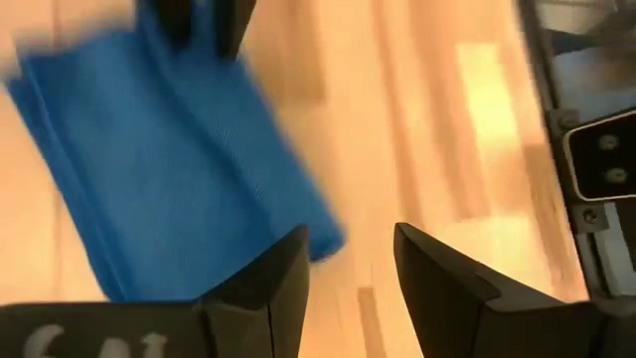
Find the distance between point <118, 155> and the camera. Answer in metres.
Answer:
about 0.146 metres
Tell me the depth offset from point <237, 196> to point <386, 125>. Answer in metres.
Answer:
about 0.027 metres
Tell me how far into the scene point <477, 186> sits, measured from the camera. Answer in metres.
Answer:
about 0.186 metres
What is the range offset of point <467, 70> behind point <330, 209>? Answer in metres.
Answer:
about 0.036 metres
